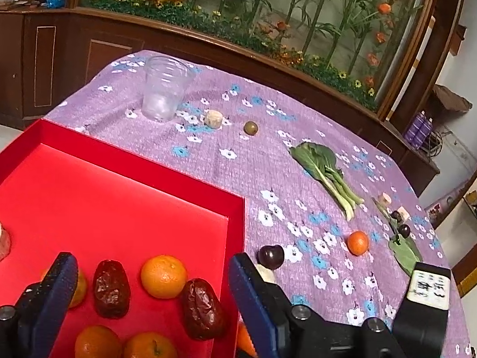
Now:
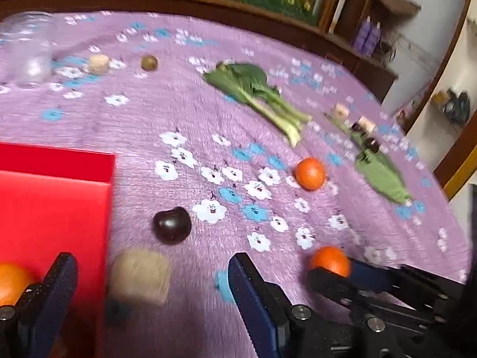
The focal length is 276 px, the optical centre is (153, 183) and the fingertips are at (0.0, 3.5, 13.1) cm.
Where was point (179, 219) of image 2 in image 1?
[277, 253]
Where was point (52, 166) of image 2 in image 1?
[193, 194]
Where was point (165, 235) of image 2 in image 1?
[267, 263]
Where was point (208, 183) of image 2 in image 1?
[291, 234]
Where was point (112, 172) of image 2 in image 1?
[243, 212]
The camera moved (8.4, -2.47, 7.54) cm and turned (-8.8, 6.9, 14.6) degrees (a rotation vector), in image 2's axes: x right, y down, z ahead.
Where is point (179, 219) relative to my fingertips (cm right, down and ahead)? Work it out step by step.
In image 1: (277, 253)
Lens distortion: too large to triangulate
Estimated depth ≈ 19.2 cm
Right of the camera = (x - centre x) * depth / focal length = (179 - 153) * 19.2 / 276 = 1.8 cm
Down from the camera = (y - centre y) * depth / focal length = (219 - 183) * 19.2 / 276 = 2.5 cm
Offset = (right, down, depth) - fingertips = (1.8, 2.5, 19.2) - (0.0, 3.5, 13.1) = (1.8, -1.0, 6.1) cm
Between the fingers? no
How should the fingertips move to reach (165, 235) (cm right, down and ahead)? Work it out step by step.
In image 1: (267, 263)
Lens distortion: too large to triangulate
Estimated depth ≈ 19.0 cm
Right of the camera = (x - centre x) * depth / focal length = (165 - 153) * 19.0 / 276 = 0.8 cm
Down from the camera = (y - centre y) * depth / focal length = (235 - 183) * 19.0 / 276 = 3.6 cm
Offset = (right, down, depth) - fingertips = (0.8, 3.6, 19.0) - (0.0, 3.5, 13.1) = (0.8, 0.1, 5.9) cm
Between the fingers? no
